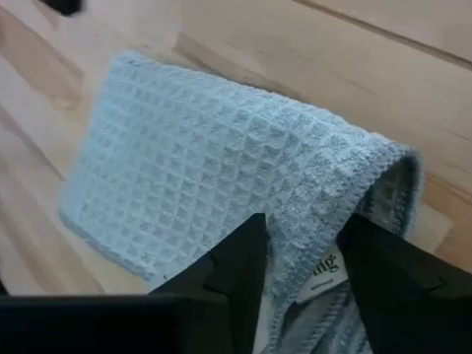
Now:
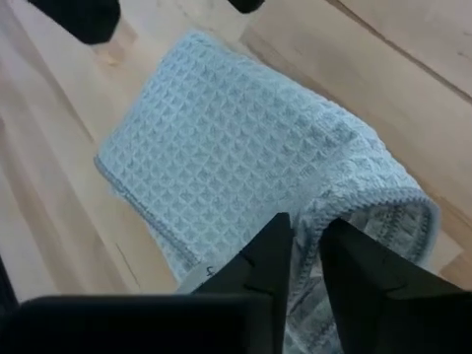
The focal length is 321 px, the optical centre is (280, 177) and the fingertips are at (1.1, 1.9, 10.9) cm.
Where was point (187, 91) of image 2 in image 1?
[124, 118]
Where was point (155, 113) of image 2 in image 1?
[97, 148]
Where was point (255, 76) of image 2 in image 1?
[188, 84]
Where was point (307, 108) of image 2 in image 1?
[247, 103]
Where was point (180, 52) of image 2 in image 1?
[113, 79]
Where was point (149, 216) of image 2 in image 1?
[113, 256]
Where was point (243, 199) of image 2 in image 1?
[202, 214]
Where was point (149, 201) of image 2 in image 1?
[110, 241]
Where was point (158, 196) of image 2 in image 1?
[117, 234]
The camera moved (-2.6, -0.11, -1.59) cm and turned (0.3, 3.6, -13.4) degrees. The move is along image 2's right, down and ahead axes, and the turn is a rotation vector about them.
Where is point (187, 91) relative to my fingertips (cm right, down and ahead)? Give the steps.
Same point in image 1: (124, 118)
Lens distortion: small
Corrected for the turn = (124, 118) rotated by (-0.3, -3.6, 13.4) degrees = (117, 80)
Parallax in x = 117 - 187 = -70 px
Pixels from centre = 117 - 280 = -163 px
Depth = (focal length * move right - pixels from centre * move ahead) / parallax = (321 * (-2.6) - (-163) * (-1.59)) / (-70) = (-834.6 - 259.17) / (-70) = -1093.77 / (-70) = 15.6 cm
Right of the camera = (x - centre x) * depth / focal length = (187 - 280) * 15.6 / 321 = -4.5 cm
Down from the camera = (y - centre y) * depth / focal length = (91 - 177) * 15.6 / 321 = -4.2 cm
Offset = (right, down, depth) - fingertips = (-4.5, -4.2, 15.6) - (1.1, 1.9, 10.9) = (-5.6, -6.1, 4.7) cm
Would the fingertips close on that exact spot? no
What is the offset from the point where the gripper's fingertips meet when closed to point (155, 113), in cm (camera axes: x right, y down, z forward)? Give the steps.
Same point in image 1: (97, 148)
Lens distortion: small
Corrected for the turn = (97, 148) rotated by (-0.3, -3.6, 13.4) degrees = (82, 103)
Parallax in x = 82 - 155 = -73 px
Pixels from centre = 82 - 280 = -198 px
Depth = (focal length * move right - pixels from centre * move ahead) / parallax = (321 * (-2.6) - (-198) * (-1.59)) / (-73) = (-834.6 - 314.82) / (-73) = -1149.42 / (-73) = 15.7 cm
Right of the camera = (x - centre x) * depth / focal length = (155 - 280) * 15.7 / 321 = -6.1 cm
Down from the camera = (y - centre y) * depth / focal length = (113 - 177) * 15.7 / 321 = -3.1 cm
Offset = (right, down, depth) - fingertips = (-6.1, -3.1, 15.7) - (1.1, 1.9, 10.9) = (-7.2, -5.0, 4.8) cm
Would the fingertips close on that exact spot? no
